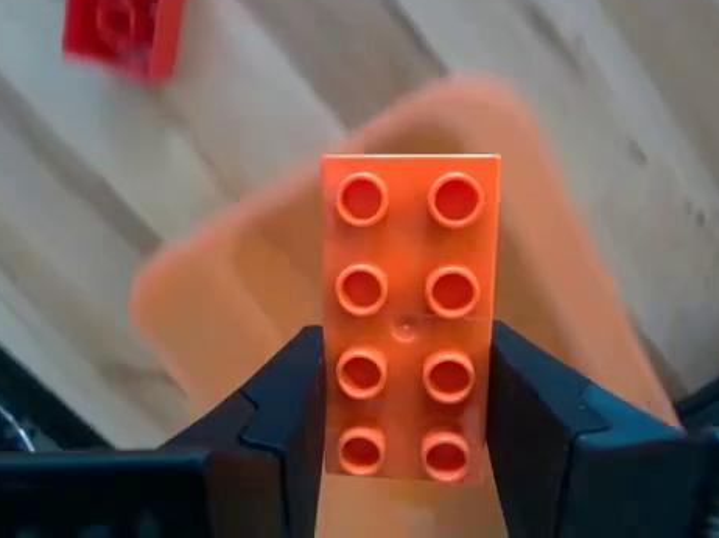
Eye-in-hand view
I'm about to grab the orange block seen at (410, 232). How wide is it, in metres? Somewhere near 0.030 m.
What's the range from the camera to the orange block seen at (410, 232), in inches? About 3.4 in.
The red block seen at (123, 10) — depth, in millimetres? Maybe 167 mm.
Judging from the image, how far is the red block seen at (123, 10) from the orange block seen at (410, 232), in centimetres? About 14.1 cm apart.
